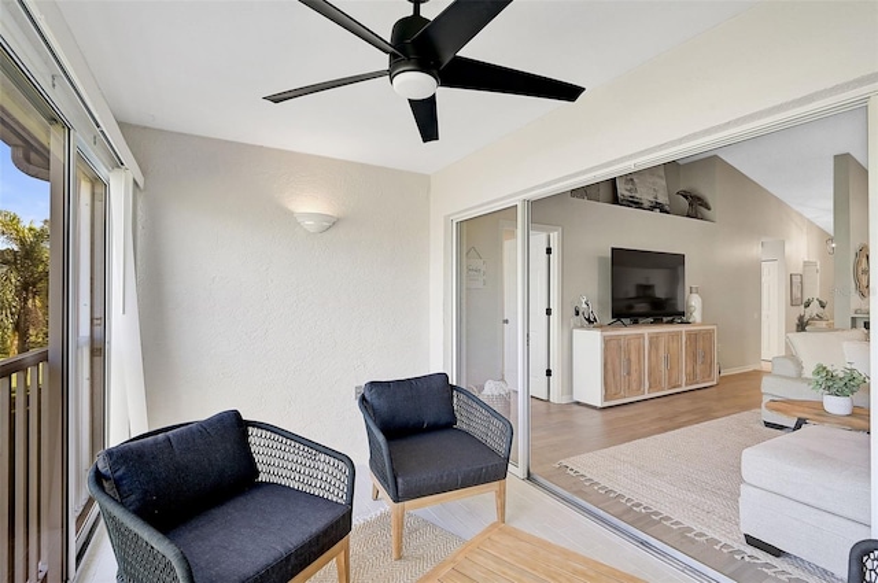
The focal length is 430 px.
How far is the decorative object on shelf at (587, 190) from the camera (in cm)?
509.0
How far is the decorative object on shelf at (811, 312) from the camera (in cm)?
277.0
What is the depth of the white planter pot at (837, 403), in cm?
244.0
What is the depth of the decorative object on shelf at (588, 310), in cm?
508.2
